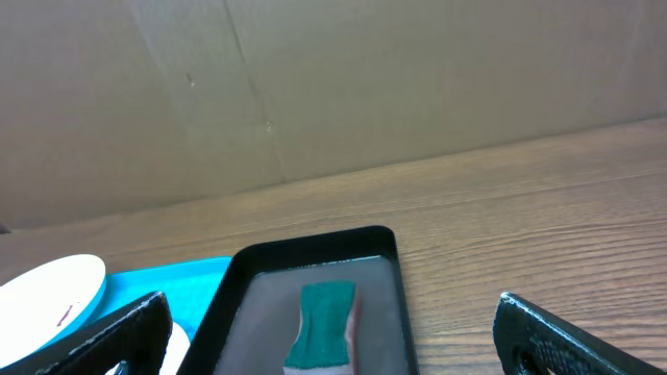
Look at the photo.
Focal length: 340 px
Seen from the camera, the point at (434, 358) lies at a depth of 26.8 cm.
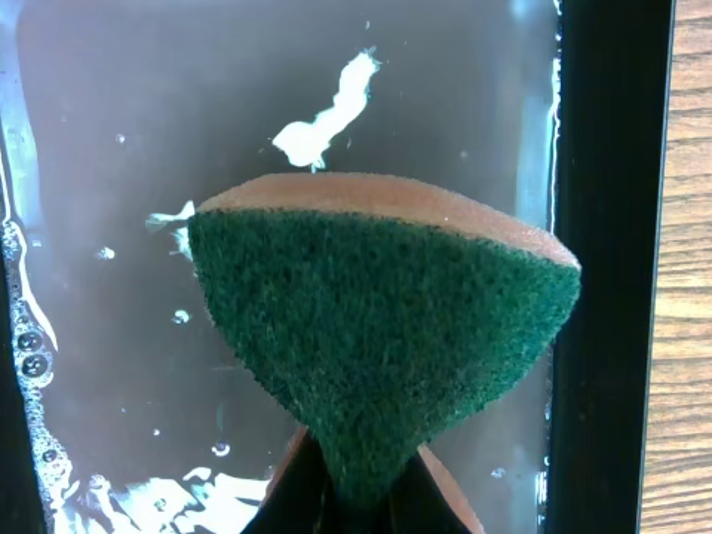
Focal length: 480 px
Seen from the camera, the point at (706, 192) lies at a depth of 17.4 cm.
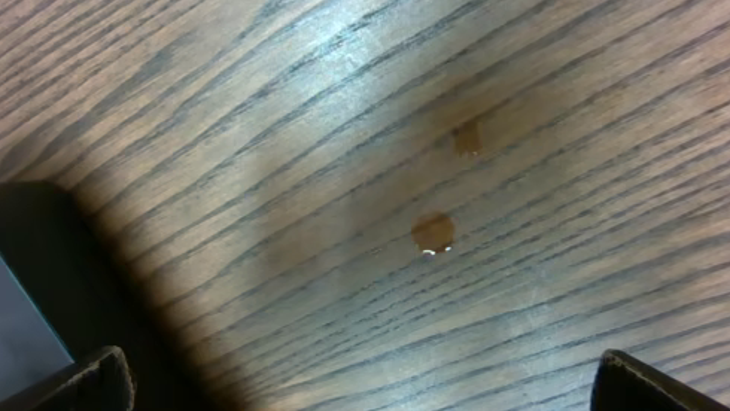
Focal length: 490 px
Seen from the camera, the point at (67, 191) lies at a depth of 16.2 cm.
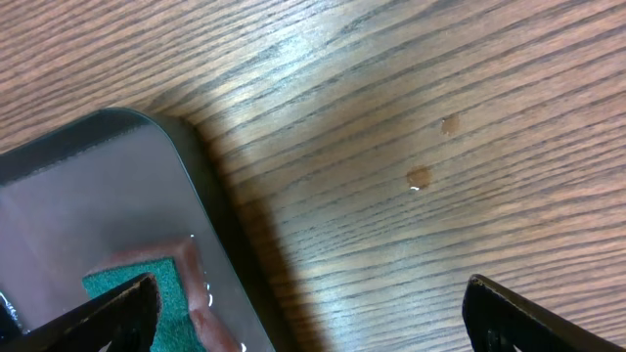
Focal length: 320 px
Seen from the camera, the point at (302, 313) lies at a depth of 19.9 cm.
